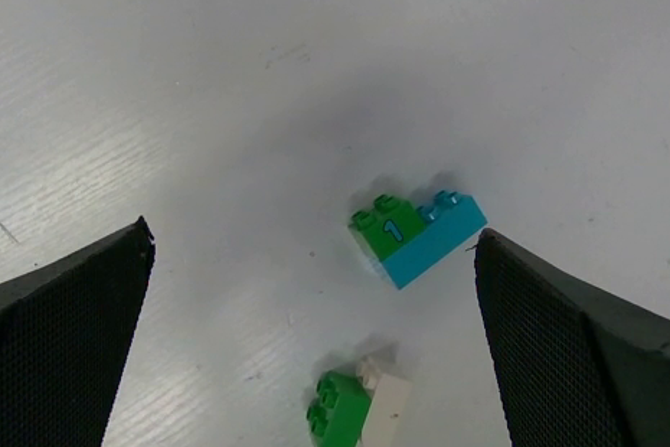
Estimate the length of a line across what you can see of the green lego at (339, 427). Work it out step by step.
Actual span ≈ 3.2 cm
Endpoints: (307, 415), (360, 435)
Apparent span = sqrt((360 - 307)^2 + (435 - 415)^2) = 57 px
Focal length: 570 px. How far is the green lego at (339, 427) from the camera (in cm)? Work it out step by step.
Depth = focal length * actual span / apparent span = 570 * 3.2 / 57 = 32.0 cm
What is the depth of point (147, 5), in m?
0.303
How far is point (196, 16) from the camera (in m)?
0.308
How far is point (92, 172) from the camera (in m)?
0.298
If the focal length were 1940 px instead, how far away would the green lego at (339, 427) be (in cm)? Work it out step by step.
Depth = focal length * actual span / apparent span = 1940 * 3.2 / 57 = 108.9 cm
